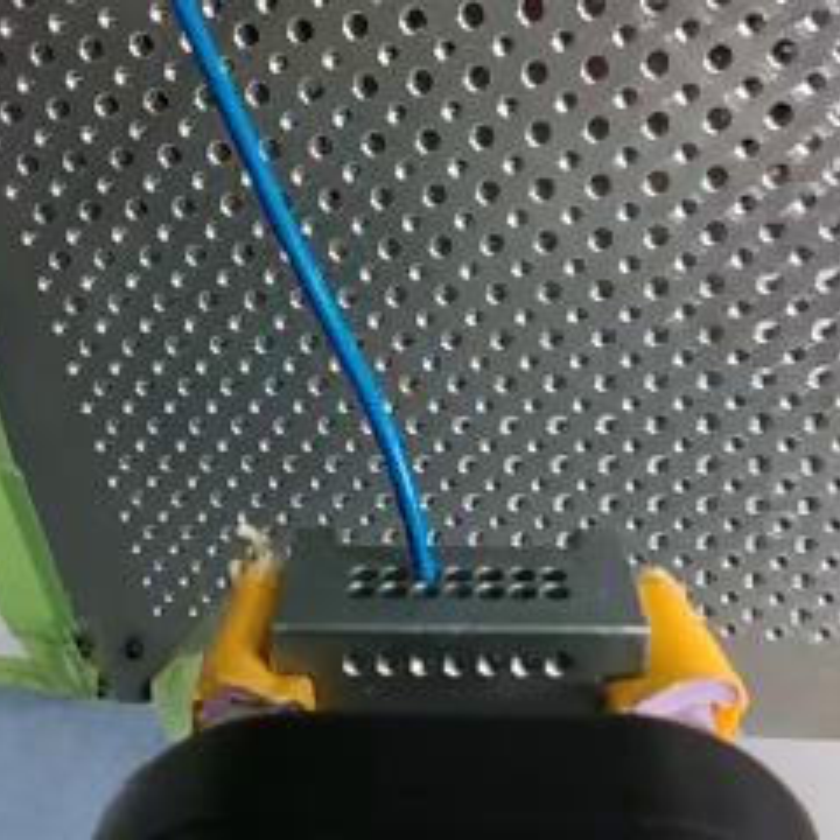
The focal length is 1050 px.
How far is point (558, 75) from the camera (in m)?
0.358
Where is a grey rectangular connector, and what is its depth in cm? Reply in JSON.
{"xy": [460, 638], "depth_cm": 12.3}
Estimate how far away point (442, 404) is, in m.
0.442
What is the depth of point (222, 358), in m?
0.445
